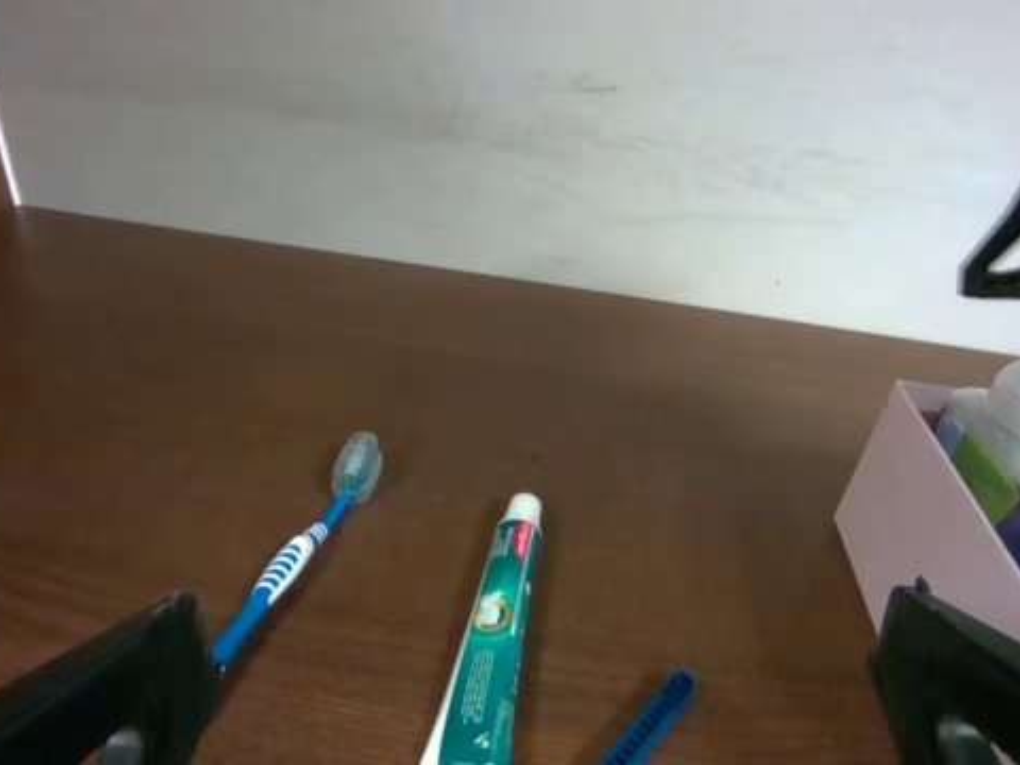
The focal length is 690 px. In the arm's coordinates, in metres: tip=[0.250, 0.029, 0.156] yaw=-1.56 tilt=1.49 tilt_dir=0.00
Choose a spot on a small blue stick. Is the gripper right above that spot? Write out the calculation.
Small blue stick: at (653, 712)
Going straight down, the gripper lands: below the picture
Offset right in the picture: about 0.060 m
Offset up in the picture: about 0.096 m
Picture right, in the arm's axes = (cos(yaw), sin(yaw)) = (cos(-1.56), sin(-1.56)) = (0.011, -1.000)
Picture up, in the arm's axes = (-sin(yaw), cos(yaw)) = (1.000, 0.011)
Move = offset right * picture right + offset up * picture up = 0.060 * (0.011, -1.000) + 0.096 * (1.000, 0.011) = (0.097, -0.059) m
Target = tip + move = (0.250, 0.029) + (0.097, -0.059) = (0.347, -0.030) m
Length of the move = sqrt(0.097^2 + (-0.059)^2) = 0.114 m
Lined up (within 0.02 m)? 0.114 >= 0.02, so no
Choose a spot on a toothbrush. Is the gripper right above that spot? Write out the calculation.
Toothbrush: at (304, 557)
Going straight down, the gripper lands: below the picture
Offset right in the picture: about -0.088 m
Offset up in the picture: about 0.157 m
Picture right, in the arm's axes = (cos(yaw), sin(yaw)) = (cos(-1.56), sin(-1.56)) = (0.011, -1.000)
Picture up, in the arm's axes = (-sin(yaw), cos(yaw)) = (1.000, 0.011)
Move = offset right * picture right + offset up * picture up = -0.088 * (0.011, -1.000) + 0.157 * (1.000, 0.011) = (0.156, 0.090) m
Target = tip + move = (0.250, 0.029) + (0.156, 0.090) = (0.406, 0.119) m
Length of the move = sqrt(0.156^2 + 0.090^2) = 0.180 m
Lined up (within 0.02 m)? 0.180 >= 0.02, so no
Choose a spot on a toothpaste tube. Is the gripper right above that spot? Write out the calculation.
Toothpaste tube: at (487, 636)
Going straight down, the gripper lands: below the picture
Offset right in the picture: about -0.006 m
Offset up in the picture: about 0.119 m
Picture right, in the arm's axes = (cos(yaw), sin(yaw)) = (cos(-1.56), sin(-1.56)) = (0.011, -1.000)
Picture up, in the arm's axes = (-sin(yaw), cos(yaw)) = (1.000, 0.011)
Move = offset right * picture right + offset up * picture up = -0.006 * (0.011, -1.000) + 0.119 * (1.000, 0.011) = (0.119, 0.007) m
Target = tip + move = (0.250, 0.029) + (0.119, 0.007) = (0.369, 0.036) m
Length of the move = sqrt(0.119^2 + 0.007^2) = 0.119 m
Lined up (within 0.02 m)? 0.119 >= 0.02, so no
